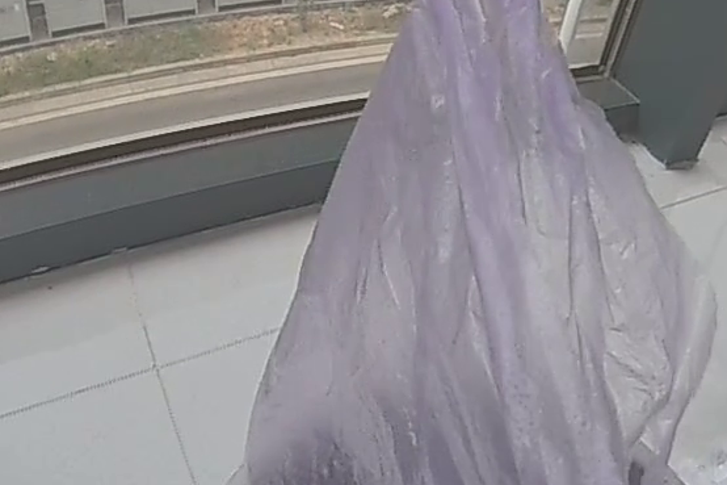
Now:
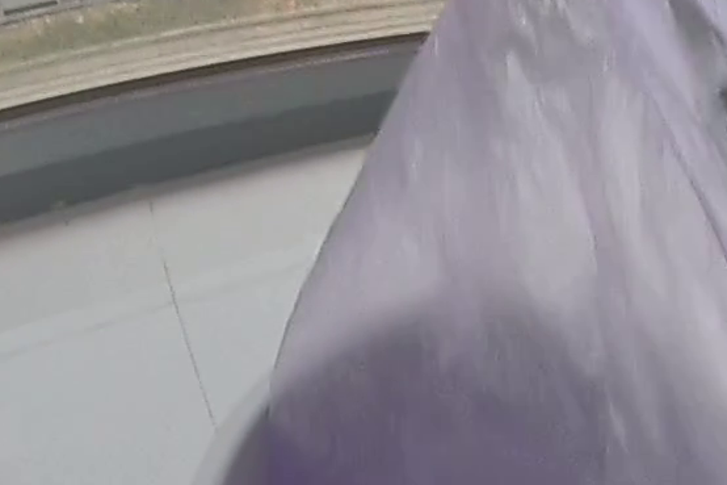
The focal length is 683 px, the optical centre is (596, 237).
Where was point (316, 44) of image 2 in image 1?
[286, 80]
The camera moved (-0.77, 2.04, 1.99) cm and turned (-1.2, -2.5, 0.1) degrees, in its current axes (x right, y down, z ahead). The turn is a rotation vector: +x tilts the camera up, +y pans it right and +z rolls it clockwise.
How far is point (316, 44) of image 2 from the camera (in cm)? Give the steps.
In image 1: (286, 80)
Lens distortion: too large to triangulate
Estimated depth ~ 65.7 cm
